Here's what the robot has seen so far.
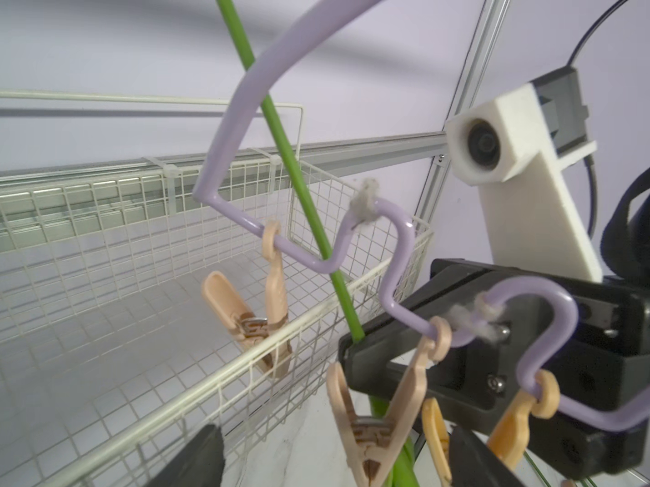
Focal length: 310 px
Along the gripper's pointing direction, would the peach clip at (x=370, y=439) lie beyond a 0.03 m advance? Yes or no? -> No
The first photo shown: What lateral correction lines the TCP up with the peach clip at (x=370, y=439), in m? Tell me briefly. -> 0.012 m to the right, more or less.
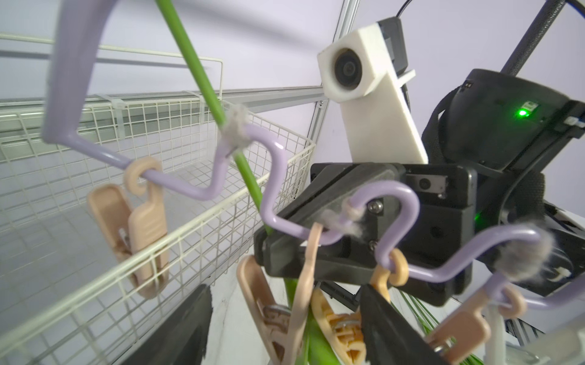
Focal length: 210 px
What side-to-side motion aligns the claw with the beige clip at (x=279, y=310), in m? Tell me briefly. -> Approximately 0.004 m to the left.
